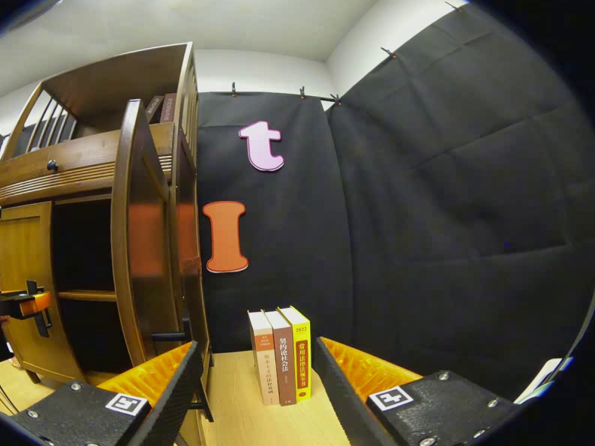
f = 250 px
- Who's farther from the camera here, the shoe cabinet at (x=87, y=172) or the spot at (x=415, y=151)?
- the spot at (x=415, y=151)
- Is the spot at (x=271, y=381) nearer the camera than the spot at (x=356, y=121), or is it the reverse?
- the spot at (x=271, y=381)
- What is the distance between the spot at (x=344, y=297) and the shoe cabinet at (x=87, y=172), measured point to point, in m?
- 1.114 m
